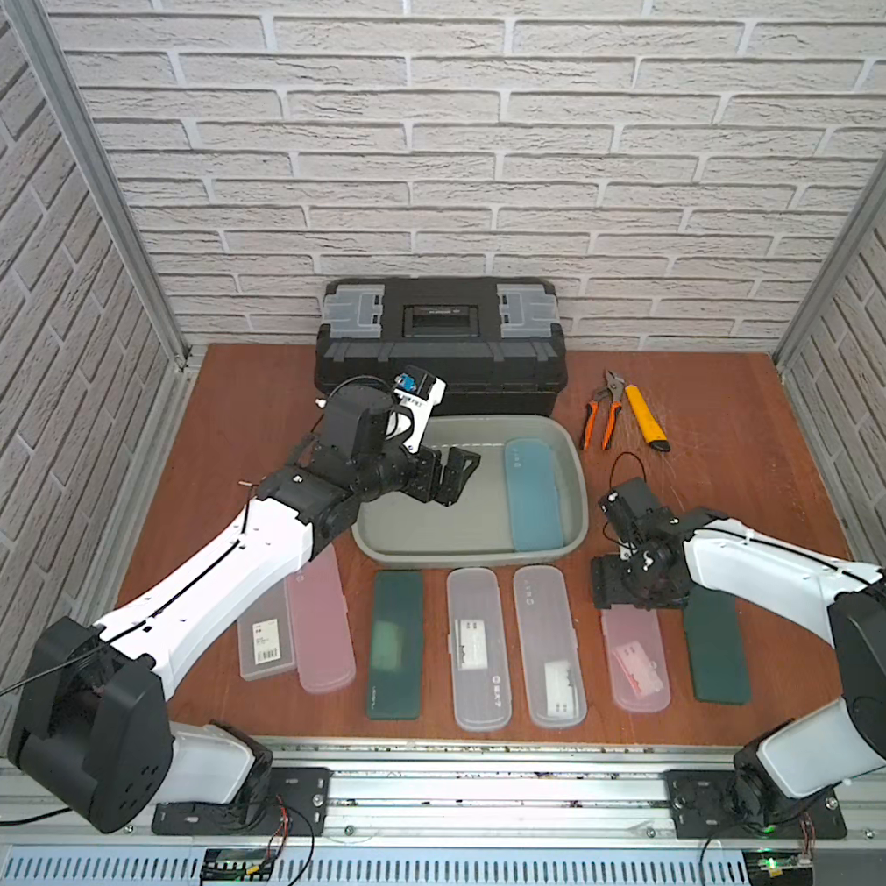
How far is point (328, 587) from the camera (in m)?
0.92
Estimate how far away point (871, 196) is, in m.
0.98
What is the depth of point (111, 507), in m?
1.05
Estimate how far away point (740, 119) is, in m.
0.92
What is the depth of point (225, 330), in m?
1.24
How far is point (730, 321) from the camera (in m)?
1.22
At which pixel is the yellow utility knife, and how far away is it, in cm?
(653, 433), 109.7 cm
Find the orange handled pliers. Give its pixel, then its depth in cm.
(612, 392), 116.6 cm
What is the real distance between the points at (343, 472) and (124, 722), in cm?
28.0
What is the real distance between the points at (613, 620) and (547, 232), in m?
0.62
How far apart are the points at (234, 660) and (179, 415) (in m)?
0.48
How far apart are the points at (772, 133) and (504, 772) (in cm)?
96.4
